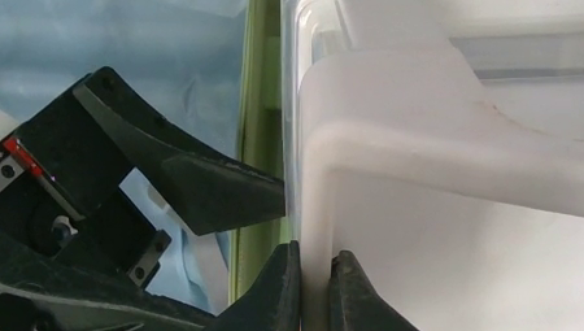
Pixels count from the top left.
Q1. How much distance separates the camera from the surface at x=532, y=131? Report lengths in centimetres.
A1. Maybe 10.8 centimetres.

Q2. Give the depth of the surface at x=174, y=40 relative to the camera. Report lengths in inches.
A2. The camera is 18.4 inches from the surface at x=174, y=40.

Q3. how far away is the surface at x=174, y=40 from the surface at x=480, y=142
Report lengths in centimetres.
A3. I'd say 39.8 centimetres.

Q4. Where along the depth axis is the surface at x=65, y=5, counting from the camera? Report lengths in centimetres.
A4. It's roughly 49.5 centimetres from the lens.

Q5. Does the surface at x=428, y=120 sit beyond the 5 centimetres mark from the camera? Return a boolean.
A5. true

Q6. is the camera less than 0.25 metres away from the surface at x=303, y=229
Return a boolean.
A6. true

